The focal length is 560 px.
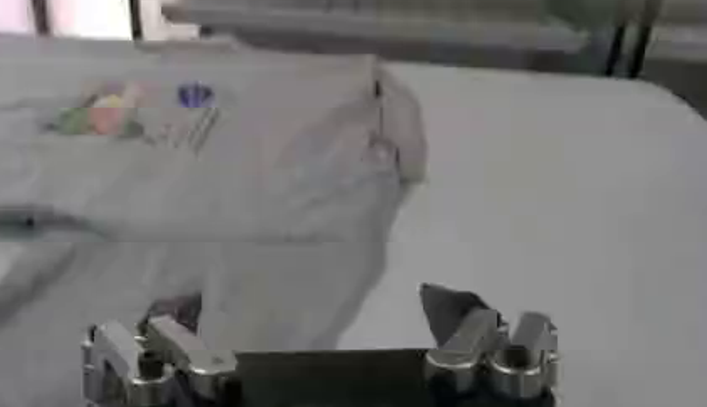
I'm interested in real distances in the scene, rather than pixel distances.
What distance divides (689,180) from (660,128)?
0.278 feet

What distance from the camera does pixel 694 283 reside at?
0.924 ft

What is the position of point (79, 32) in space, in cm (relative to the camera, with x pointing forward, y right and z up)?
(186.1, -96.7, 60.2)

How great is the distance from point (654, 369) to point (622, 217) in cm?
11.6

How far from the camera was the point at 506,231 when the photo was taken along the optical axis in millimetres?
307

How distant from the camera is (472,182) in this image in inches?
13.73

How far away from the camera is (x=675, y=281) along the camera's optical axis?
28.2 centimetres

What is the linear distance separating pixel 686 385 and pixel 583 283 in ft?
0.20

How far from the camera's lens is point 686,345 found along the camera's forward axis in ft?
0.80

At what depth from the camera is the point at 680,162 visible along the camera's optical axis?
15.58 inches

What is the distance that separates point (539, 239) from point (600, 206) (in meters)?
0.06

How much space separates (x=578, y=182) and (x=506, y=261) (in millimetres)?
107

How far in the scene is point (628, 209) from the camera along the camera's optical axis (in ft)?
1.10

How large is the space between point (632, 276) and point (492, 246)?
0.216 feet

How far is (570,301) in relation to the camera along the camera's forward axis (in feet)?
0.86

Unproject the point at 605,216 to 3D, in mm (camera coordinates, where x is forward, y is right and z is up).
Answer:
(328, 141, -7)

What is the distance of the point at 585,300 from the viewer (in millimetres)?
265

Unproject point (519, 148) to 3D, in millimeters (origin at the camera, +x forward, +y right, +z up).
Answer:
(393, 113, 38)
